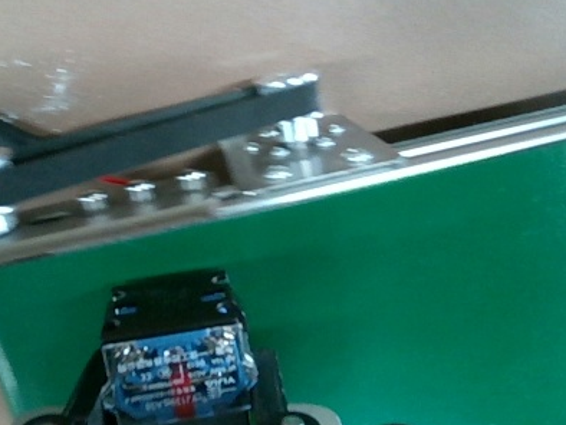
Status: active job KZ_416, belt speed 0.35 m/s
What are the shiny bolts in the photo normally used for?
They are used to fasten parts together.
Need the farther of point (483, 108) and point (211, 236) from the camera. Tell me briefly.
Point (483, 108) is more distant.
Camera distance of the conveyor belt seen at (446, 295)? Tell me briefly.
About 7.0 inches from the camera.
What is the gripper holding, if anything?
Nothing that can be seen
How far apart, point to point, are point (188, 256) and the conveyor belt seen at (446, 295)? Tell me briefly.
Around 3.1 inches, point to point.
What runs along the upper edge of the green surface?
A silvery metal rail
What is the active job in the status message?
The active job is KZ_416.
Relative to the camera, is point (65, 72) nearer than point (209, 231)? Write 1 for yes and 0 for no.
0
